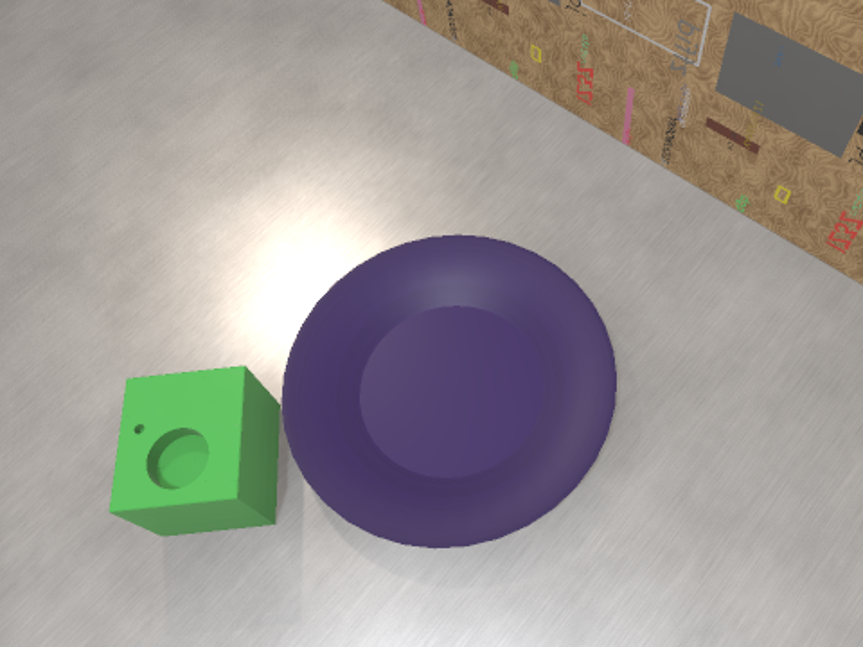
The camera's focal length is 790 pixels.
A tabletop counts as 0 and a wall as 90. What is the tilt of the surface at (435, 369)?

0°

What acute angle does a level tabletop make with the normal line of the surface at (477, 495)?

67°

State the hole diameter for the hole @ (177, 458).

1 inch

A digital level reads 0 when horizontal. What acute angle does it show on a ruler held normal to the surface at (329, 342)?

68°

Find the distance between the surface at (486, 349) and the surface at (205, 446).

6 inches

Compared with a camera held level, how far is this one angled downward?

62°

